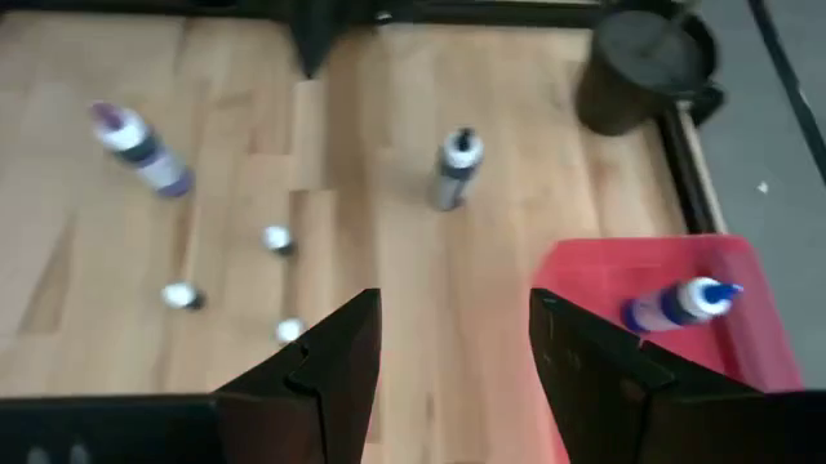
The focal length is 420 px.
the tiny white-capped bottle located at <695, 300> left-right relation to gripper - Right
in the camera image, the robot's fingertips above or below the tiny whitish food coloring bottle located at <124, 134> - Below
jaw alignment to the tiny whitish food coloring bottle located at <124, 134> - Left 23.6 cm and up 1.6 cm
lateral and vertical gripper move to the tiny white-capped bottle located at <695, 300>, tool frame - Right 19.0 cm and down 9.8 cm
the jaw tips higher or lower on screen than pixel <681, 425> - Higher
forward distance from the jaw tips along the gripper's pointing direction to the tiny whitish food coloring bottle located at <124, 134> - 22.4 cm
